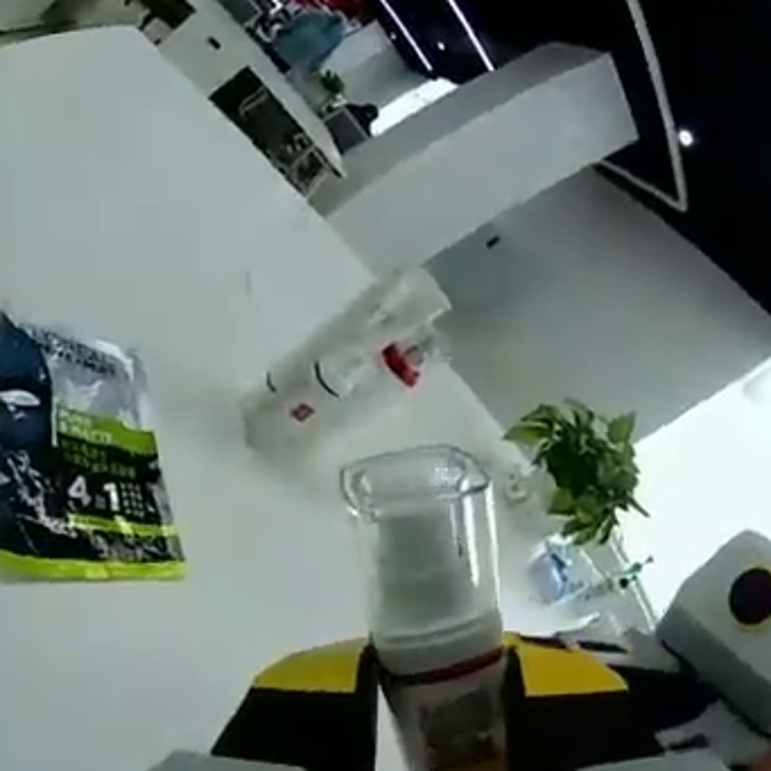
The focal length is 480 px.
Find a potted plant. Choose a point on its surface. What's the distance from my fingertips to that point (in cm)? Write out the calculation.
Where the fingertips would meet: pixel (422, 608), depth ≈ 12.4 cm
Potted plant: pixel (579, 446), depth ≈ 111.4 cm
Forward = object depth - fingertip depth = 111.4 - 12.4 = 99.0 cm
Right of the fingertips ≈ 35.9 cm
Down from the fingertips ≈ 0.3 cm
Distance = √(forward² + right² + down²) = √(99.0² + 35.9² + 0.3²) = 105.3 cm
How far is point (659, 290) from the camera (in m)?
2.891
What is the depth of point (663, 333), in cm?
276.8
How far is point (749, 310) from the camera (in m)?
2.548
